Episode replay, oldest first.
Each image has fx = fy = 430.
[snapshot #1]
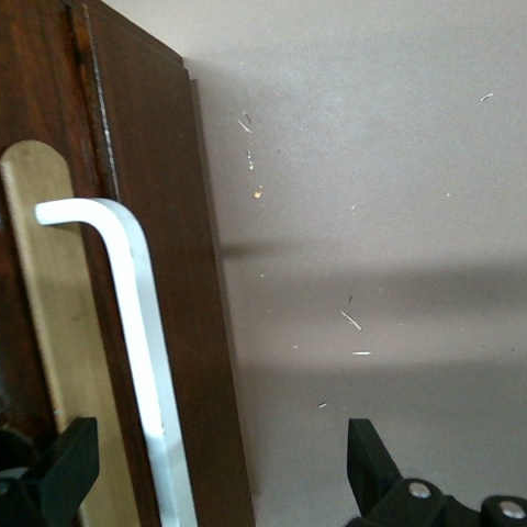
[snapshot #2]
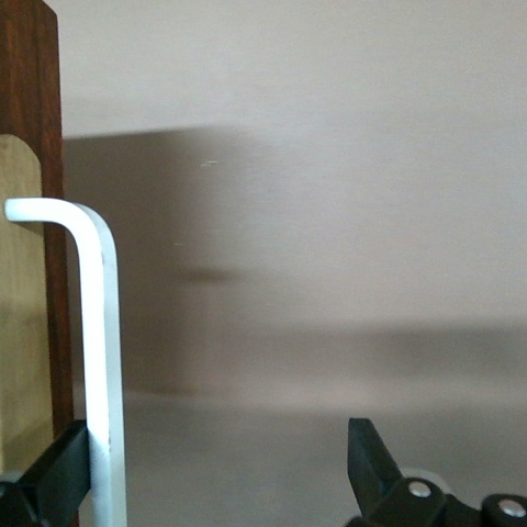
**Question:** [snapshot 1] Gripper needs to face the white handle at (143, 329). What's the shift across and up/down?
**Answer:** left by 2.3 centimetres and up by 4.6 centimetres

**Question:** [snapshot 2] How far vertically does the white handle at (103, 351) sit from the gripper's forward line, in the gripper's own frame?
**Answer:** up by 3.8 centimetres

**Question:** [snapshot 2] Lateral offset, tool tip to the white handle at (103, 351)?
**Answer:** left by 3.6 centimetres

